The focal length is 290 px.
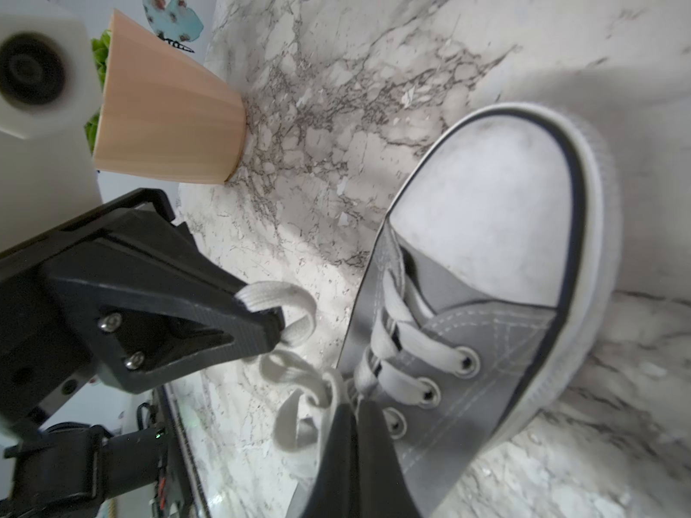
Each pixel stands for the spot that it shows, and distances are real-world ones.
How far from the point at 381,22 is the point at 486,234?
175 mm

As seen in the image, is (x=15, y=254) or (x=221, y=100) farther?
(x=221, y=100)

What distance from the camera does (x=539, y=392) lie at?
0.301 feet

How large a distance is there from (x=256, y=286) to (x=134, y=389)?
8.0 centimetres

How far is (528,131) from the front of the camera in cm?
8.5

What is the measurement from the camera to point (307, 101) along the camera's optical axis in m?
0.248

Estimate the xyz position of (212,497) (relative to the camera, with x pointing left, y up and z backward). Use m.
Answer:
(0.142, -0.236, -0.312)

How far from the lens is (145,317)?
5.00 inches

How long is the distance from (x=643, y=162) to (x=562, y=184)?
45 mm

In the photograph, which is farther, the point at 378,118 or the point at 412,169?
the point at 378,118

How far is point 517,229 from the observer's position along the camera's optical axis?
84 millimetres

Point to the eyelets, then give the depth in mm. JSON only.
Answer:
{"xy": [427, 394], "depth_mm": 97}

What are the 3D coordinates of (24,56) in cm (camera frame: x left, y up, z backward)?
(8.4, 4.9, -7.7)

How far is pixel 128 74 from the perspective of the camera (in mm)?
241

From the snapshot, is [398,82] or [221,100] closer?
[398,82]

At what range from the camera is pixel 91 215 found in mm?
132

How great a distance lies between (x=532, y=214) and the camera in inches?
3.23

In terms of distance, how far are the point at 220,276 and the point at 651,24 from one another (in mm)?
176
